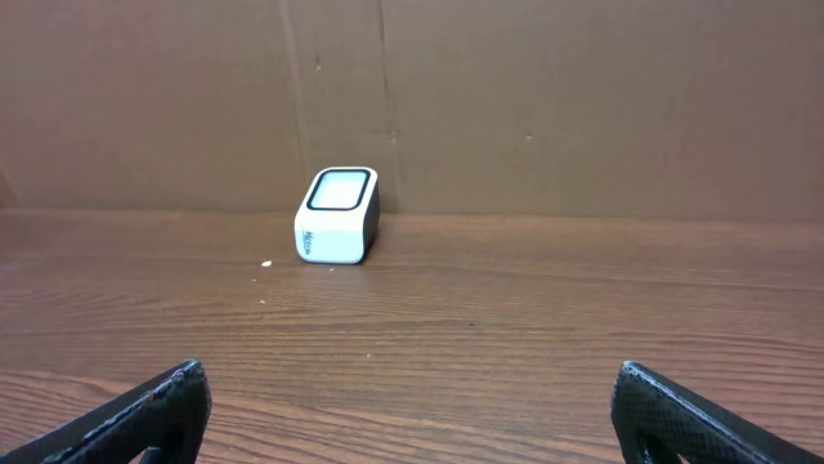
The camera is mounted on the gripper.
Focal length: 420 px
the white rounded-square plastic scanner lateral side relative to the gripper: Left.
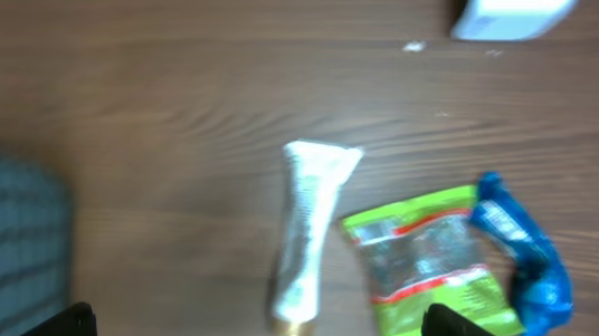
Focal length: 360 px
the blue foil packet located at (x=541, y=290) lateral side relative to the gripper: Right.
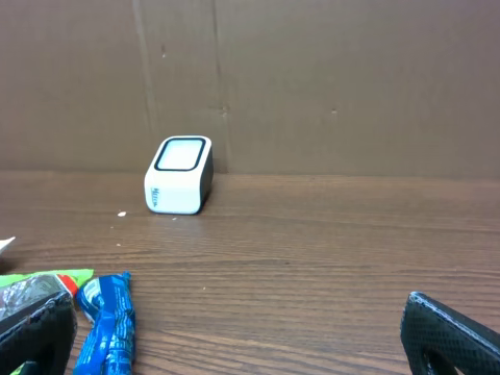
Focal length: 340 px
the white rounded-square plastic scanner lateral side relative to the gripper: Left.
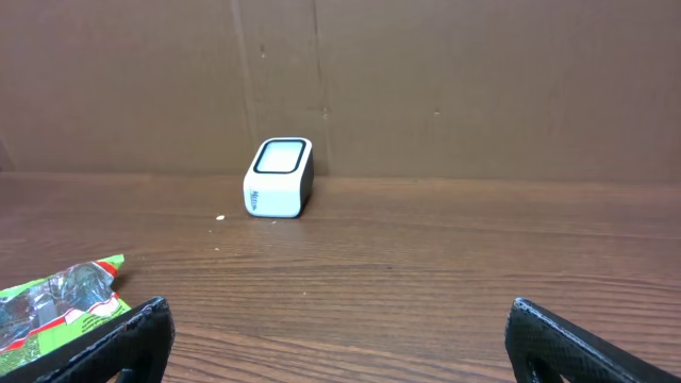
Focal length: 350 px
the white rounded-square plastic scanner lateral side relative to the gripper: Left.
